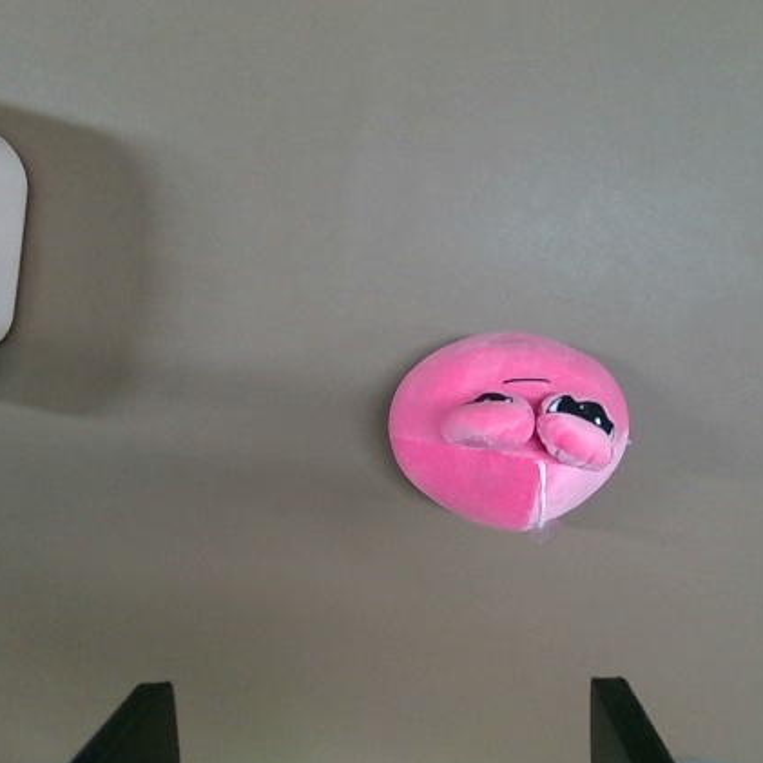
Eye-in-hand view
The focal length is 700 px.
What side-to-side motion aligns the claw with the plush? -> Right 6.2 cm
The plush: does the gripper go up or down in its camera picture to point straight at it? -> Up
Suppose you drive the end effector forward by 20 cm. Would you still come up short of the plush? True or false? -> True
